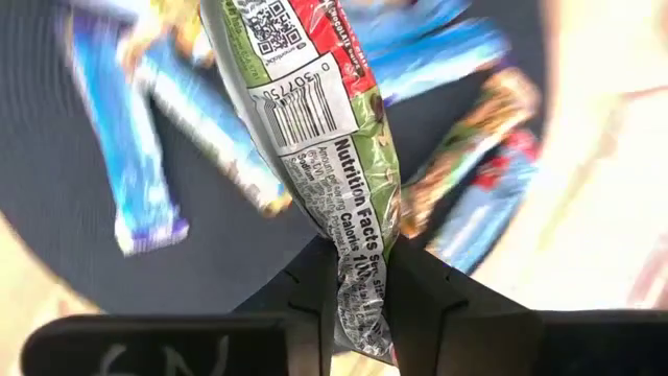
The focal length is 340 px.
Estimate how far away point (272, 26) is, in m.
0.069
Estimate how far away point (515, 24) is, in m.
0.239
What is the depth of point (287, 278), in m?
0.070
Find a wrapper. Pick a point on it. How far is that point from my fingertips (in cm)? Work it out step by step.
Where the fingertips would meet: at (364, 242), depth ≈ 10.9 cm
Wrapper: at (309, 88), depth ≈ 7.3 cm
Forward = object depth - fingertip depth = 7.3 - 10.9 = -3.6 cm
Right of the fingertips ≈ -1.5 cm
Down from the fingertips ≈ -3.9 cm
Total distance = √(forward² + right² + down²) = √((-3.6)² + (-1.5)² + (-3.9)²) = 5.5 cm
